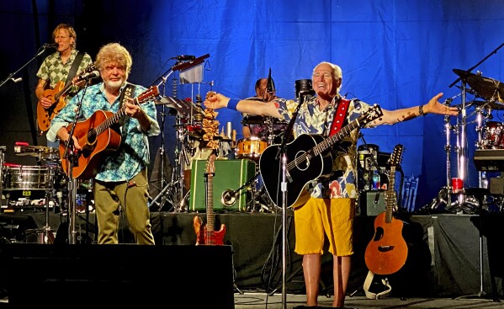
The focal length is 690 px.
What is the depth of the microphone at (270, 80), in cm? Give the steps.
Edges: (269, 67), (272, 93)
Actual span across the line of sight ≈ 36.0 cm
Span in the image = √((272 - 269)² + (93 - 67)²) = 26 px
Depth = focal length × actual span / span in the image = 690 × 36.0 / 26 = 955.4 cm
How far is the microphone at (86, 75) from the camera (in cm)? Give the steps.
Edges: (76, 78), (99, 73)
Actual span across the line of sight ≈ 20.8 cm
Span in the image = √((99 - 76)² + (78 - 73)²) = 24 px
Depth = focal length × actual span / span in the image = 690 × 20.8 / 24 = 598.0 cm
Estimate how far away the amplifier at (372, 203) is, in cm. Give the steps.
Edges: (359, 203), (385, 203)
Actual span across the line of sight ≈ 30.0 cm
Span in the image = 385 - 359 = 26 px
Depth = focal length × actual span / span in the image = 690 × 30.0 / 26 = 796.2 cm
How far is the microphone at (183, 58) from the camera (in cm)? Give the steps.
Edges: (170, 58), (195, 56)
Actual span across the line of sight ≈ 33.1 cm
Span in the image = √((195 - 170)² + (58 - 56)²) = 25 px
Depth = focal length × actual span / span in the image = 690 × 33.1 / 25 = 913.6 cm
